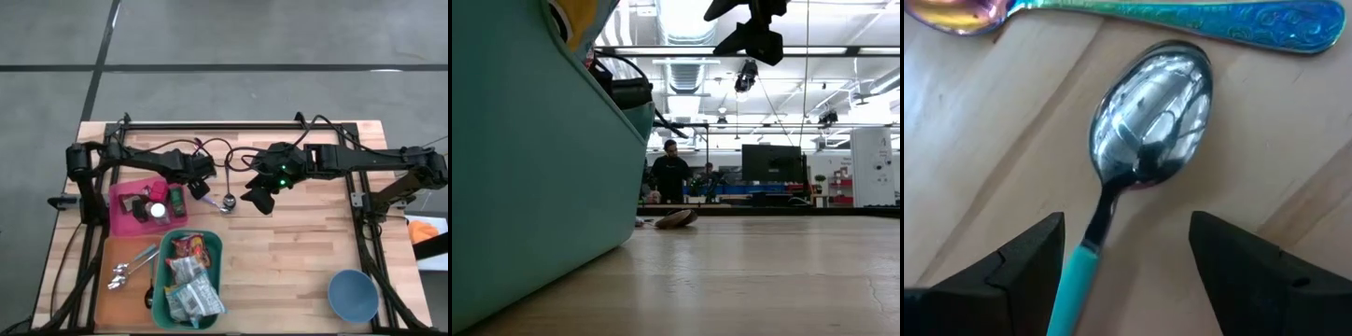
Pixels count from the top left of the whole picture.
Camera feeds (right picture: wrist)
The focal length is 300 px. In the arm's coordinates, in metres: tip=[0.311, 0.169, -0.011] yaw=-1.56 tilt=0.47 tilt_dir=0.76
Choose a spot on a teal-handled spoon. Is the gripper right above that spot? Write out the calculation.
Teal-handled spoon: pixel (1149, 107)
Where the gripper would land: (1134, 220)
Offset right in the picture ≈ 0.006 m
Offset up in the picture ≈ 0.040 m
Picture right, in the arm's axes = (cos(yaw), sin(yaw)) = (cos(-1.56), sin(-1.56)) = (0.011, -1.000)
Picture up, in the arm's axes = (-sin(yaw), cos(yaw)) = (1.000, 0.011)
Move = offset right × picture right + offset up × picture up = 0.006 × (0.011, -1.000) + 0.040 × (1.000, 0.011) = (0.040, -0.006) m
Goal = tip + move = (0.311, 0.169) + (0.040, -0.006) = (0.351, 0.163) m
Length of the move = √(0.040² + (-0.006)²) = 0.040 m
Lined up (within 0.02 m)? 0.040 ≥ 0.02, so no
